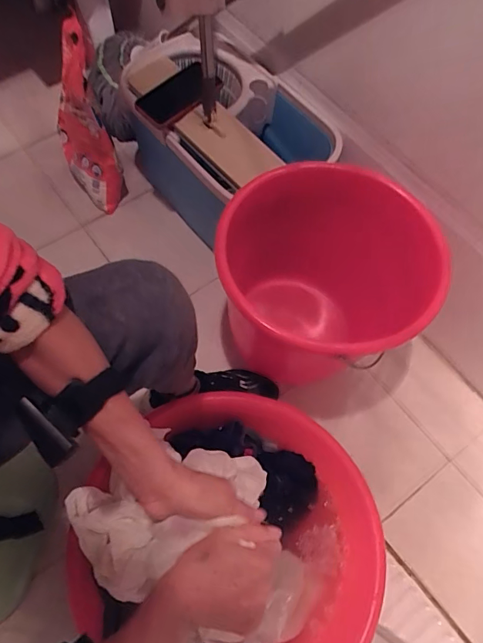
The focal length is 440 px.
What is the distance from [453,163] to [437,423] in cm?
50.7

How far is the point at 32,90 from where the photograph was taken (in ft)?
4.150

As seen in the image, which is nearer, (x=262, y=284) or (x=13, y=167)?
(x=262, y=284)

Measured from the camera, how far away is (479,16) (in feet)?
2.116

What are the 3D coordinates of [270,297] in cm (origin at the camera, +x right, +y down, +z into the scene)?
(6.7, -5.5, 105.9)

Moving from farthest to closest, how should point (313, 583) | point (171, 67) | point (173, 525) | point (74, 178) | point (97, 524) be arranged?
point (74, 178)
point (171, 67)
point (313, 583)
point (97, 524)
point (173, 525)

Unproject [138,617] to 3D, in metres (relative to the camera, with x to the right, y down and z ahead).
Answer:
(-0.084, 0.243, 0.334)

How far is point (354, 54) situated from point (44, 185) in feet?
2.590

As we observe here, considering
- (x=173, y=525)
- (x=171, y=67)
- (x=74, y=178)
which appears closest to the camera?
(x=173, y=525)

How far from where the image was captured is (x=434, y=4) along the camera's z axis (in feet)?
2.200

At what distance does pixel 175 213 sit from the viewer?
111.4cm

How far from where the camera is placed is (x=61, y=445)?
0.386 meters

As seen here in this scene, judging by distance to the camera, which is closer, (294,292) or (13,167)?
(294,292)

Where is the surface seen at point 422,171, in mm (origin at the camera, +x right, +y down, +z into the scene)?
(319, -264, 824)

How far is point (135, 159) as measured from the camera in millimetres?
1165

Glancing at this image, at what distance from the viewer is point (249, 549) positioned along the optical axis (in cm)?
37.8

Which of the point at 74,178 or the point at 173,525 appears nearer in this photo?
the point at 173,525

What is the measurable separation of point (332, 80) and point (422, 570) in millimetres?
931

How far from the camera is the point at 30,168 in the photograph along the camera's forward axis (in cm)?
115.2

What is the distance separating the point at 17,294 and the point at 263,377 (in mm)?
603

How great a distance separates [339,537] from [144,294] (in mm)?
581

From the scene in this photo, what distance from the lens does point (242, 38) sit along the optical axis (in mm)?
968

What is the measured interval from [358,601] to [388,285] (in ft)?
1.928
